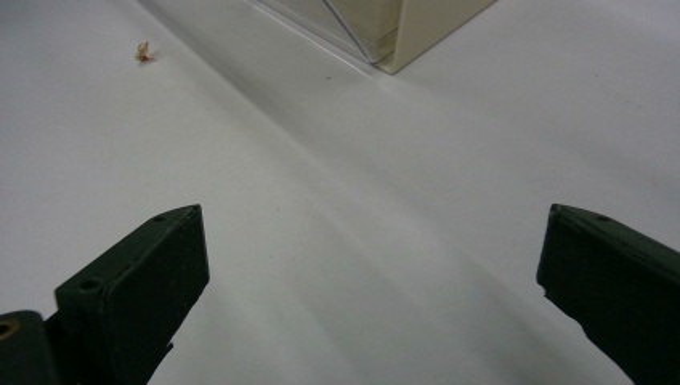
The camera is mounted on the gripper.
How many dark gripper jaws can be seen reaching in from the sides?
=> Two dark gripper jaws are visible.
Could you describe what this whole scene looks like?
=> A pale, whitish-grey surface fills most of the view, with soft streaks of light and shadow running diagonally across it. Dark gripper jaws come in from the lower left and right, while part of a cream box-like item with a clear panel shows at the top. A tiny brownish-tan scrap lies by itself toward the upper left.
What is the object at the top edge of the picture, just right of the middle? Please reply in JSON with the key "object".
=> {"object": "the corner of a cream-coloured box or holder with a clear plastic-looking panel"}
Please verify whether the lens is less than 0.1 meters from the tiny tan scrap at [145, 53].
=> no
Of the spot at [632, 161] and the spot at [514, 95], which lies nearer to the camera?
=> spot at [632, 161]
